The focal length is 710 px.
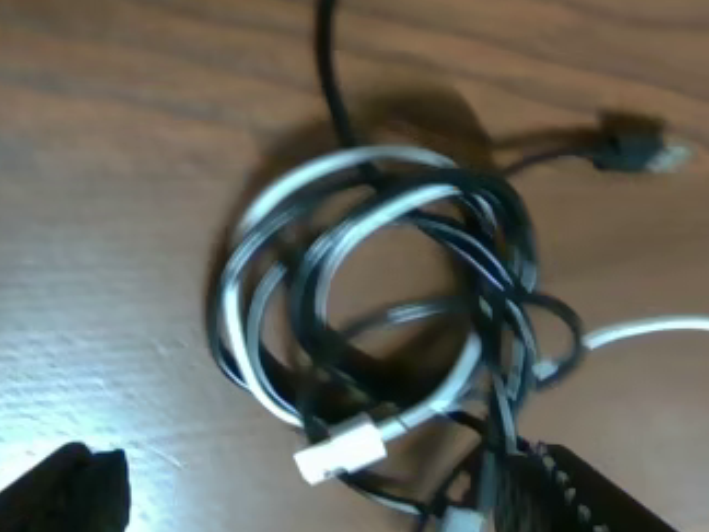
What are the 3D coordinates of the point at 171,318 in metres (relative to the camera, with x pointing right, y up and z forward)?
(-0.053, -0.015, 0.204)

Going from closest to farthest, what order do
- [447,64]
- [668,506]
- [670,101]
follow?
[447,64] → [670,101] → [668,506]

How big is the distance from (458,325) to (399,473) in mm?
57

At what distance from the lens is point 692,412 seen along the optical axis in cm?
31.6

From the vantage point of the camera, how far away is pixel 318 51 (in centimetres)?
20.1

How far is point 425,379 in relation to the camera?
246 mm

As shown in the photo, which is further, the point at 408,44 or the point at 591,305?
the point at 591,305

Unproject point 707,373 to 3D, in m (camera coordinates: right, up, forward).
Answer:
(0.151, -0.046, 0.313)

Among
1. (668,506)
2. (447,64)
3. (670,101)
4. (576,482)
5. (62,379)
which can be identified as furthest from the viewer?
(668,506)

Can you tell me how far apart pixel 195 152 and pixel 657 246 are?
18.4 centimetres

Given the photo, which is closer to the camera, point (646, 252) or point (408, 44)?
point (408, 44)

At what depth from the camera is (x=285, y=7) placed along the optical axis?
0.636ft

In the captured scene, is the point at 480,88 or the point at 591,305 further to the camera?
the point at 591,305

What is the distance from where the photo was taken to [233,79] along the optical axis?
19.3 centimetres

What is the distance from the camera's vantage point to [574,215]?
0.26 metres

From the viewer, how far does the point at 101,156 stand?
18.4cm

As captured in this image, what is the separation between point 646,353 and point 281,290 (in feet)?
0.53

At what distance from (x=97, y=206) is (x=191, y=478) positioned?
3.55 inches

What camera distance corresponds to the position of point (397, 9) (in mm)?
208

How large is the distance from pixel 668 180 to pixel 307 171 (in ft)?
0.49

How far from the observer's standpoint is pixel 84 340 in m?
0.20

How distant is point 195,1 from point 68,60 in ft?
0.12

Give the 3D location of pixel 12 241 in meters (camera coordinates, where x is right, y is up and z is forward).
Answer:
(-0.089, 0.006, 0.180)
